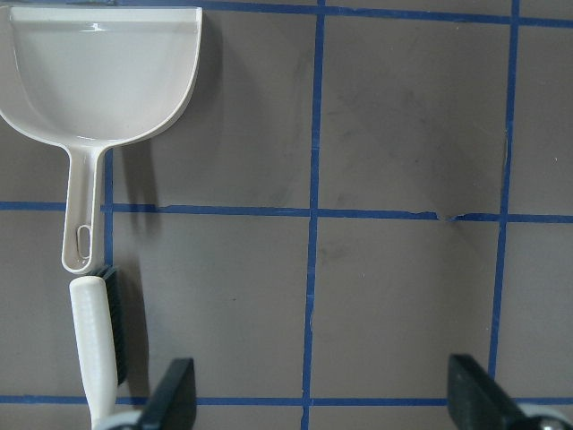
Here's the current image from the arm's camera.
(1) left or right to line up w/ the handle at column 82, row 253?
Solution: Left.
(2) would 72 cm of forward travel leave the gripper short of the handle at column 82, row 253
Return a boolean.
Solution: False
